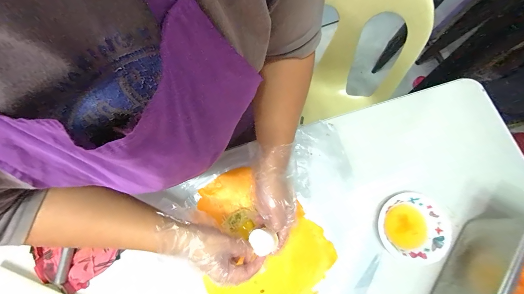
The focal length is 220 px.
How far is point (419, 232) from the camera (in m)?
0.396
